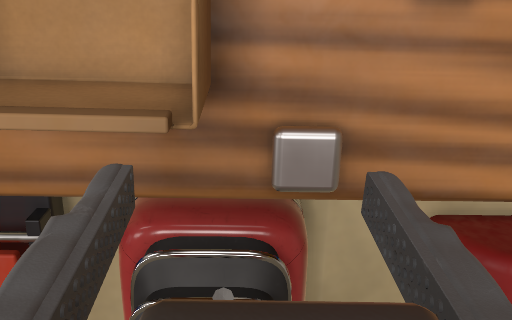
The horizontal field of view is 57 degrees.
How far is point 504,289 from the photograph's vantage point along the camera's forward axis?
1121 mm

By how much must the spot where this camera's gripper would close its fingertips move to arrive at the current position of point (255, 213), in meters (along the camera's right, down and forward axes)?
(0.001, 0.110, 0.901)

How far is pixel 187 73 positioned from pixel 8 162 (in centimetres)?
17.9

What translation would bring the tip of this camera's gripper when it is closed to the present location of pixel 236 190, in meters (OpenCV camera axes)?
(-0.016, 0.017, 0.263)

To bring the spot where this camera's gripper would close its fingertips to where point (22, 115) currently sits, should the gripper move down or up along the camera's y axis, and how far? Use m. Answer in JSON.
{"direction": "up", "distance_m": 0.035}

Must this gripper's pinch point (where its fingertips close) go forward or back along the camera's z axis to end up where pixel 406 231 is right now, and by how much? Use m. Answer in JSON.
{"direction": "back", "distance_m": 0.040}

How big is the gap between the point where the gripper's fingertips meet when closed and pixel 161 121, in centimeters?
11.4

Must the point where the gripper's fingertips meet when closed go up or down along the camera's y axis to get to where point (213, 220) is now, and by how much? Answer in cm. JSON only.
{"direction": "down", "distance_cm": 12.4}

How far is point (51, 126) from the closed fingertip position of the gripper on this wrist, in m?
0.151

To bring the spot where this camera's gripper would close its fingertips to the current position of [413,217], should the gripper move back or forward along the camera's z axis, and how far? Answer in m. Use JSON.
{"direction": "back", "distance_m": 0.033}

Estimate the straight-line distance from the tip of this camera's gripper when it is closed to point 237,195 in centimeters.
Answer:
26.9

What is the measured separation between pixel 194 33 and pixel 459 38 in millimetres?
236

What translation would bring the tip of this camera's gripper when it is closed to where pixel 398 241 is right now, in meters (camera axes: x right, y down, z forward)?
(0.042, 0.012, -0.036)

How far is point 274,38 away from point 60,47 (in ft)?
0.562

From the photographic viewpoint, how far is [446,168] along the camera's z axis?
42.7 centimetres

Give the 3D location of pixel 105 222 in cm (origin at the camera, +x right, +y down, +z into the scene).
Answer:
(-4.1, 1.7, 12.8)

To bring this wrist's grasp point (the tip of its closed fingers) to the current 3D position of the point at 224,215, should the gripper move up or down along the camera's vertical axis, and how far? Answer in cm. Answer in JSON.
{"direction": "down", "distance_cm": 11.4}

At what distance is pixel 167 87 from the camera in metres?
0.375

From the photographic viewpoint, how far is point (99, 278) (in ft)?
0.410

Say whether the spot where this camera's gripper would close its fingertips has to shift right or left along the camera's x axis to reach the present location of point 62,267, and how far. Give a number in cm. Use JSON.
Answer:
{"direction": "left", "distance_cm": 4.1}
